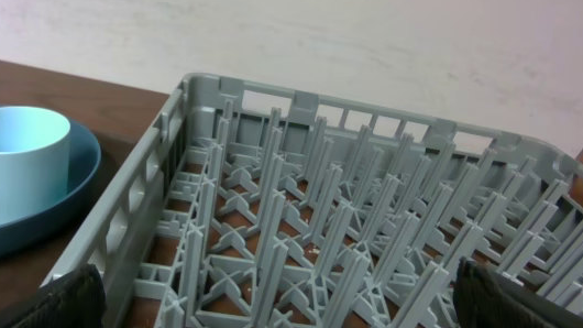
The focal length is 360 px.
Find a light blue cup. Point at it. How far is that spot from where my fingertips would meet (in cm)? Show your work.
Where the fingertips would meet: pixel (269, 294), depth ≈ 9.5 cm
Light blue cup: pixel (8, 139), depth ≈ 29.2 cm
Ahead = object depth - fingertip depth = 29.2 - 9.5 = 19.7 cm
Right of the fingertips ≈ -21.6 cm
Down from the fingertips ≈ -5.5 cm
Distance = √(ahead² + right² + down²) = √(19.7² + (-21.6)² + (-5.5)²) = 29.7 cm
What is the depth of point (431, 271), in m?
0.231
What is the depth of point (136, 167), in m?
0.249
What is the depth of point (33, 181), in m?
0.266
